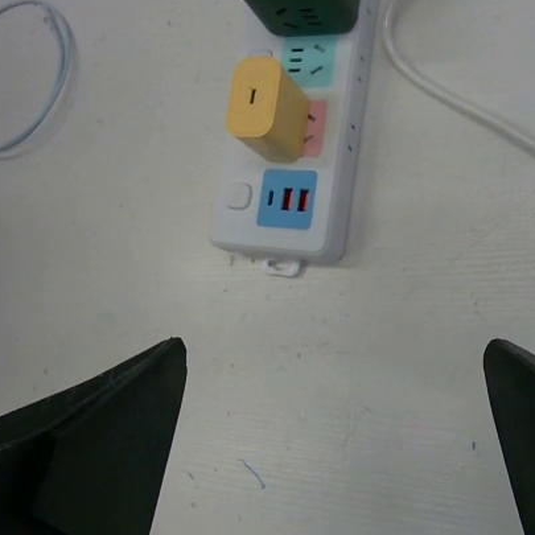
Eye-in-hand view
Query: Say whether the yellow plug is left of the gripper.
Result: Yes.
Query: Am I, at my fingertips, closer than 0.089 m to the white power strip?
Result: No.
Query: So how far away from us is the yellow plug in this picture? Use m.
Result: About 0.258 m.
